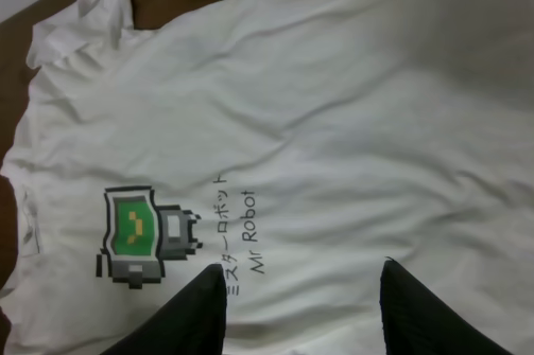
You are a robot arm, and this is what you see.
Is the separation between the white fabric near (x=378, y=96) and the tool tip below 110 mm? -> Nope.
